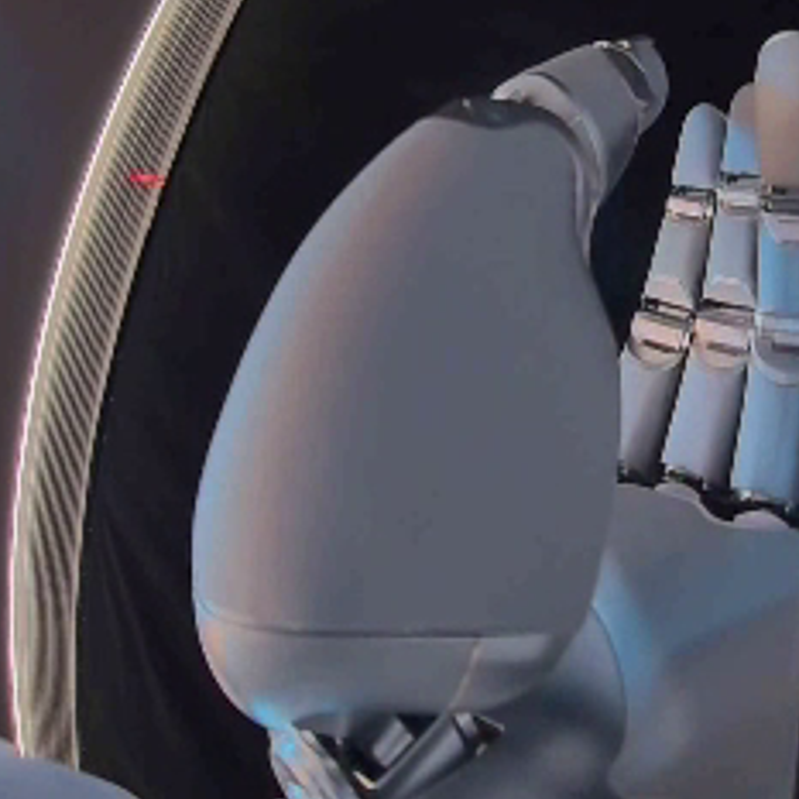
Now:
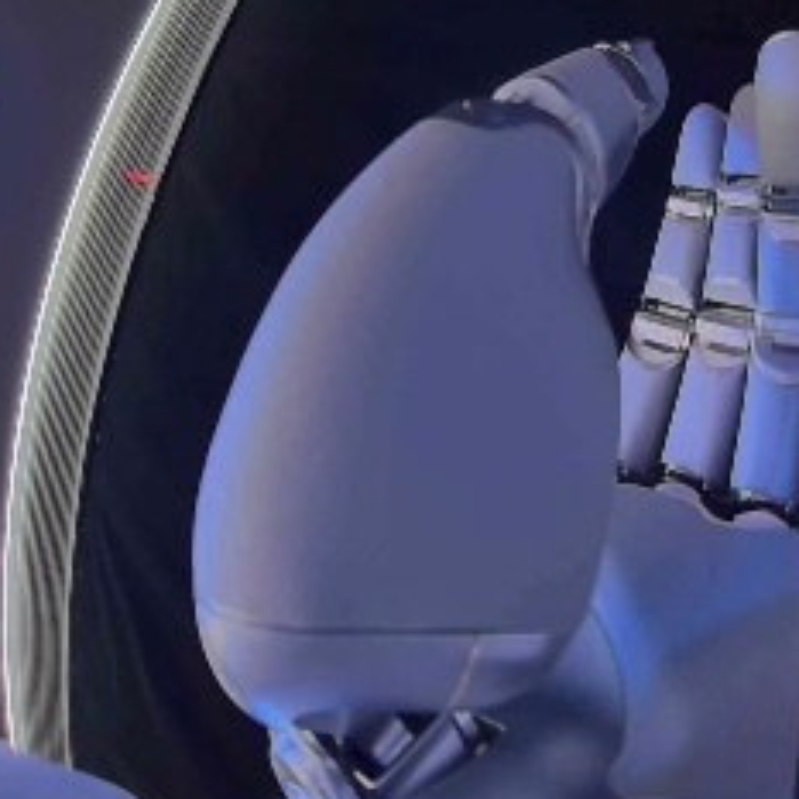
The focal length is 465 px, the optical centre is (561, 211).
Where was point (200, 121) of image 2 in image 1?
[203, 123]
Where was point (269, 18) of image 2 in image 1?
[271, 19]
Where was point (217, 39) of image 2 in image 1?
[220, 41]
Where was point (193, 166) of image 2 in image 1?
[197, 168]
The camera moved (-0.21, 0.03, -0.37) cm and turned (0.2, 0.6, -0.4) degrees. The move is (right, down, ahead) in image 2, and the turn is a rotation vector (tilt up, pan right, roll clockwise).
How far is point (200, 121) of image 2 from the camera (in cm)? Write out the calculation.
Same point in image 1: (203, 123)
Lens distortion: too large to triangulate
Depth by eye ≈ 129.8 cm
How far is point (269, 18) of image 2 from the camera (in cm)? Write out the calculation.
Same point in image 1: (271, 19)
Lens distortion: too large to triangulate
Depth by eye ≈ 131.8 cm
